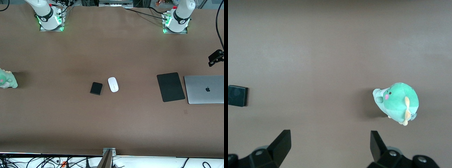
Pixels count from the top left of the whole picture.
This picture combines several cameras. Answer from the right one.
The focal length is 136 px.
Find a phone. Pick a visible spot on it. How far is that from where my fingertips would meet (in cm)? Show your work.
Where the fingertips would meet: at (331, 133), depth: about 16.4 cm
Phone: at (237, 95), depth: about 56.8 cm
Forward = object depth - fingertip depth = 56.8 - 16.4 = 40.4 cm
Right of the fingertips: about -42.7 cm
Down from the fingertips: about -1.2 cm
Distance = sqrt(forward^2 + right^2 + down^2) = sqrt(40.4^2 + (-42.7)^2 + (-1.2)^2) = 58.8 cm
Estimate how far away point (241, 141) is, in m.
0.599
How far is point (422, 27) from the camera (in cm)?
54.5
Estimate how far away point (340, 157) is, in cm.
60.4
